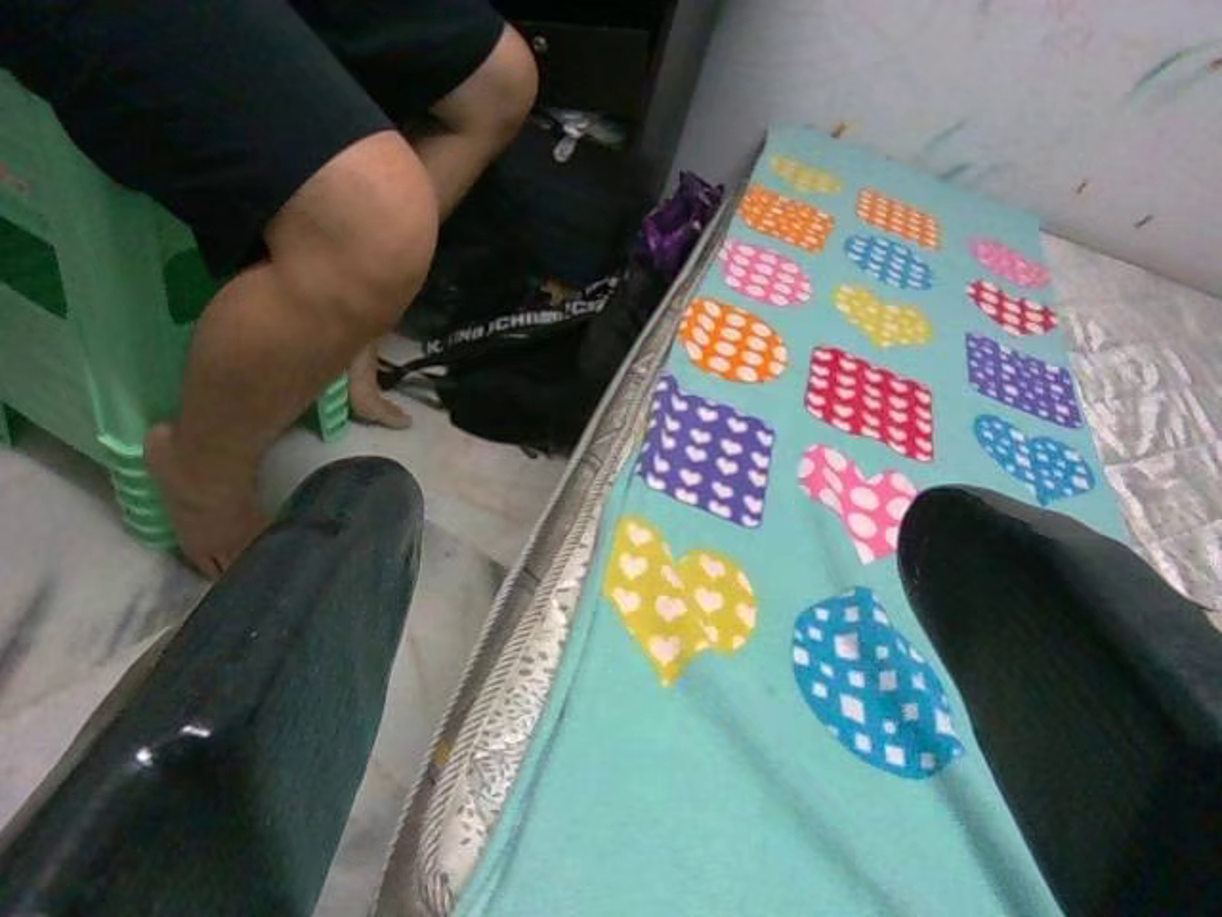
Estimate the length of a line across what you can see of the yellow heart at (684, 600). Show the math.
Real span ≈ 12.0 cm
Endpoints: (630, 518), (719, 652)
Span in the image = sqrt((719 - 630)^2 + (652 - 518)^2) = 161 px
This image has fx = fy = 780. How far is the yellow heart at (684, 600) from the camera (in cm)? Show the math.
Distance = focal length * real span / span in the image = 780 * 12.0 / 161 = 58.1 cm
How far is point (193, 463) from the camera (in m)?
0.768
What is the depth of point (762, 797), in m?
0.446
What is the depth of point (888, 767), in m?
0.483
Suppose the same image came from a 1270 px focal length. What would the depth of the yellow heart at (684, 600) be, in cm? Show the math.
Distance = focal length * real span / span in the image = 1270 * 12.0 / 161 = 94.7 cm
